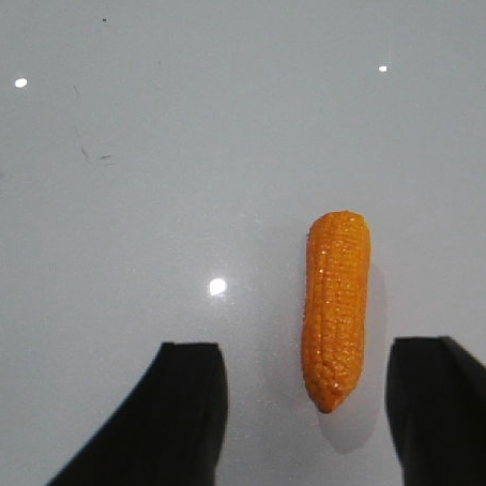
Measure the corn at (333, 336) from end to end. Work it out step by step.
True span ≈ 13.3 cm
Opposite edges: (329, 411), (340, 212)
Span in the image = √((340 − 329)² + (411 − 212)²) = 199 px
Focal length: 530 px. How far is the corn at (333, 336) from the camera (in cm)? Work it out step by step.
Distance = focal length × true span / span in the image = 530 × 13.3 / 199 = 35.4 cm
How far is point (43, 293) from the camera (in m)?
0.389
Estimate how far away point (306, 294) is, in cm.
34.1
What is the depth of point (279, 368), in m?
0.347
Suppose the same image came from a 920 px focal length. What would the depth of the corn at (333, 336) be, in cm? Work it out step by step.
Distance = focal length × true span / span in the image = 920 × 13.3 / 199 = 61.5 cm
